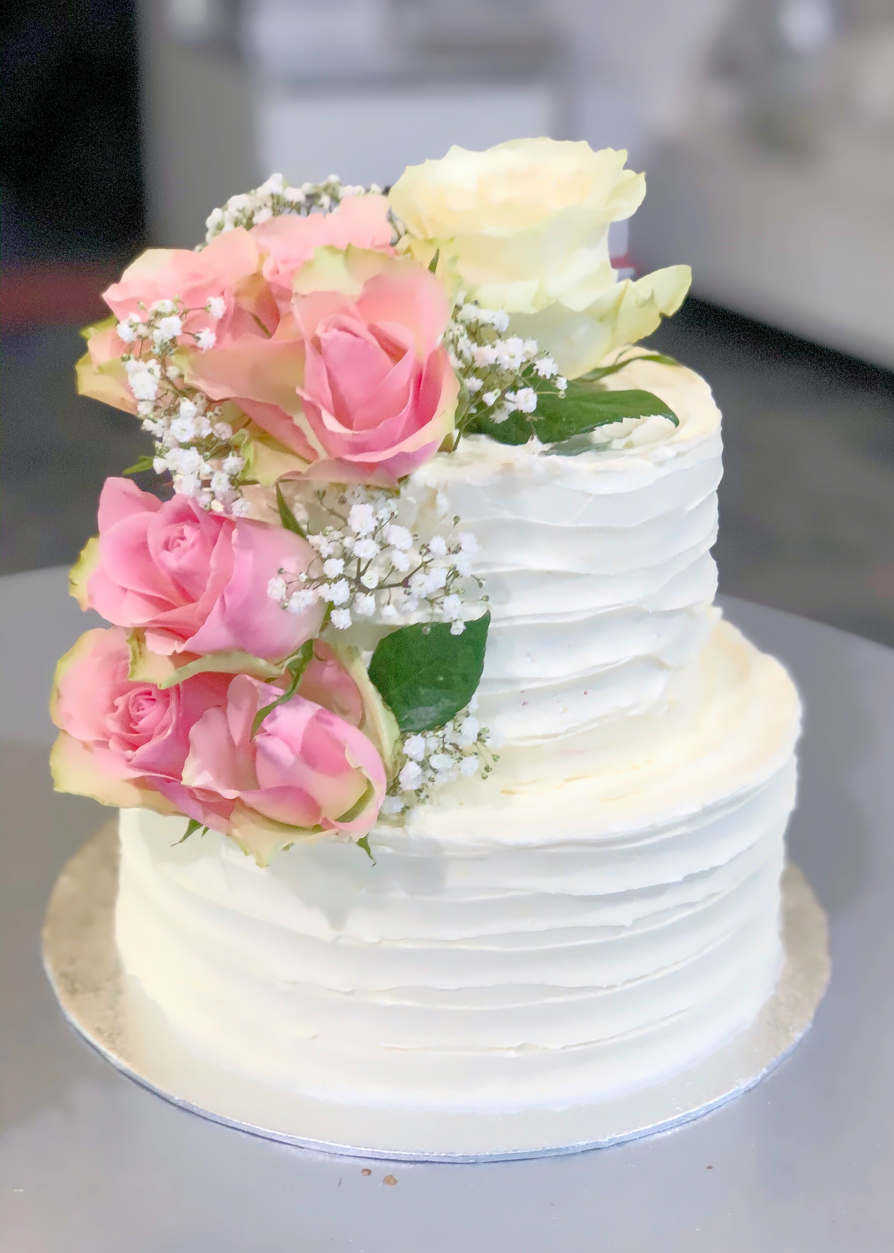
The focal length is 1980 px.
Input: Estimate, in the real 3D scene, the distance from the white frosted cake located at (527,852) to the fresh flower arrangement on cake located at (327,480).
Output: 13.4 centimeters
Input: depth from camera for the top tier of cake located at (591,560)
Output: 61.3 centimeters
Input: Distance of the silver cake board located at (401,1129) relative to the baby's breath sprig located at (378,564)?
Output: 18.8 centimeters
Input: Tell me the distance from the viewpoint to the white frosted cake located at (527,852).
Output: 60.9 centimeters
